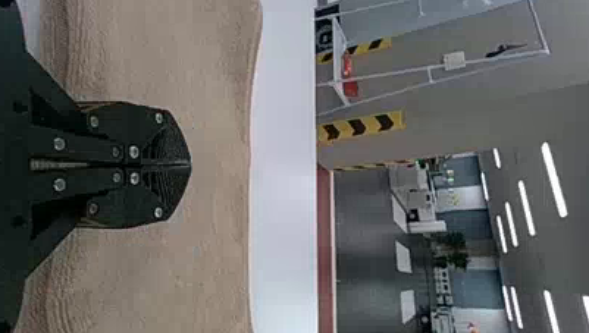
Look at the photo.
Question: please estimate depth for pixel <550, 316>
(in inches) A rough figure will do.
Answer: 250 in

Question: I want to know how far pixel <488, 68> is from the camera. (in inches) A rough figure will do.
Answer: 72 in

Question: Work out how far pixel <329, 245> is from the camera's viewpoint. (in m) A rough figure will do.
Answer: 2.93 m

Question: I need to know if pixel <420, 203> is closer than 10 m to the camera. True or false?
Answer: true

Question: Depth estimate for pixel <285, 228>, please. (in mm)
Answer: 406 mm

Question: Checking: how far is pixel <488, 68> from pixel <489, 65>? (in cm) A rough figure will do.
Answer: 12 cm

